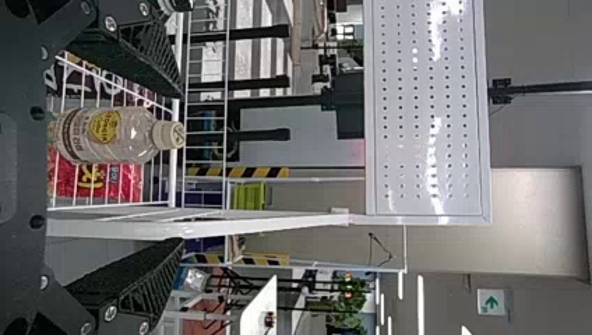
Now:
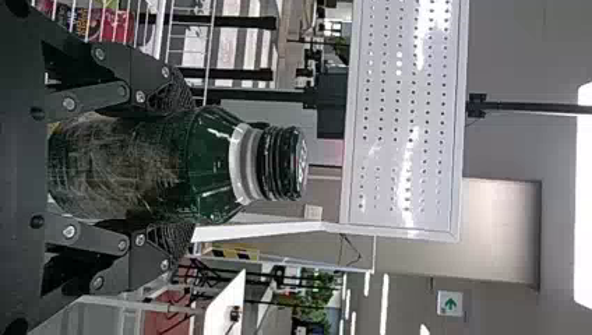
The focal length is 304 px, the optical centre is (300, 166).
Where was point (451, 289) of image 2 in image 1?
[491, 287]
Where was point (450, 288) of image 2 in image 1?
[489, 286]
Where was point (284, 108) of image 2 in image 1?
[302, 112]
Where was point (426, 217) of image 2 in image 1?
[455, 202]
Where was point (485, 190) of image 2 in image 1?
[518, 179]
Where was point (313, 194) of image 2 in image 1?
[339, 196]
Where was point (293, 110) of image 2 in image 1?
[312, 114]
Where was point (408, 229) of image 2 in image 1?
[438, 216]
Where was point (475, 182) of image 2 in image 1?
[506, 172]
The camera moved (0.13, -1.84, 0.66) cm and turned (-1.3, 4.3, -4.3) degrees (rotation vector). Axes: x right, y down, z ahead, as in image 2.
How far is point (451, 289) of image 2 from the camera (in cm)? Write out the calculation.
Match in image 1: (491, 287)
Lens distortion: small
Without the rotation = (491, 287) rotated by (1.3, -4.3, 4.3) degrees = (450, 287)
Disparity in y = 287 - 289 = -2 px, too small to triangulate
Depth ≈ 257.7 cm
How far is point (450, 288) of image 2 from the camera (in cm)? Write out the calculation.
Match in image 1: (489, 286)
Lens distortion: small
Without the rotation = (489, 286) rotated by (1.3, -4.3, 4.3) degrees = (449, 286)
Disparity in y = 286 - 288 = -2 px, too small to triangulate
Depth ≈ 258.3 cm
